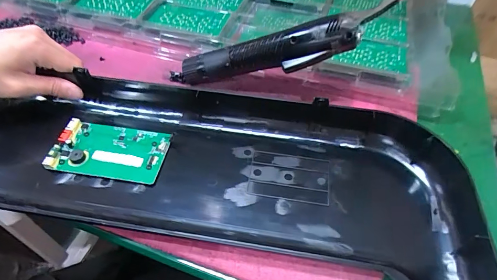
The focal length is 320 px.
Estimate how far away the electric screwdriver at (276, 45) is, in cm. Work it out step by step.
Edge pixels: (171, 80), (359, 24)
Physical size across the line of sight ≈ 21.8 cm
Apparent size = √((359 − 171)² + (80 − 24)²) = 196 px
Depth = focal length × physical size / apparent size = 320 × 21.8 / 196 = 35.6 cm
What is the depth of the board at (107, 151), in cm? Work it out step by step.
Edge pixels: (55, 143), (163, 161)
Physical size across the line of sight ≈ 10.8 cm
Apparent size = √((163 − 55)² + (161 − 143)²) = 109 px
Depth = focal length × physical size / apparent size = 320 × 10.8 / 109 = 31.7 cm
